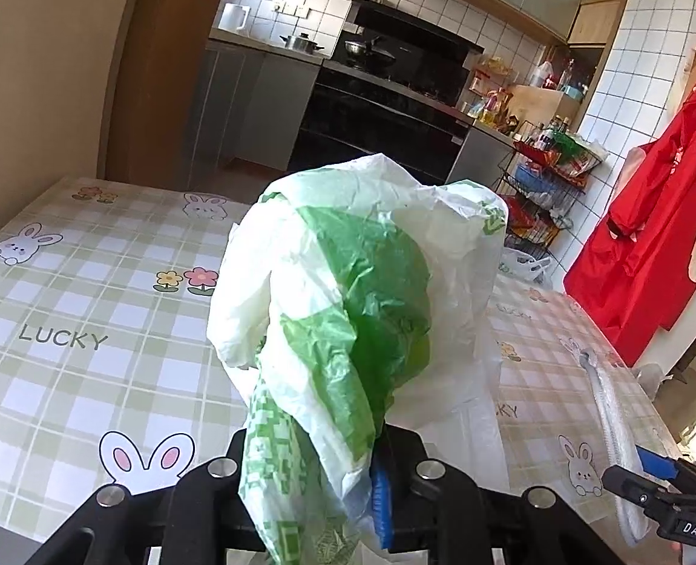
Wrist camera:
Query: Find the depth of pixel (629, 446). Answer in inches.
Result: roughly 7.8 in
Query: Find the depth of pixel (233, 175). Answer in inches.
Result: roughly 76.9 in
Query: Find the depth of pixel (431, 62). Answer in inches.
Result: roughly 84.0 in
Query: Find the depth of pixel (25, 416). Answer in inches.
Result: roughly 7.5 in
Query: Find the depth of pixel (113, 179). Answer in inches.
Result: roughly 27.9 in
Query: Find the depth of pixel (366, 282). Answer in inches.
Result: roughly 3.3 in
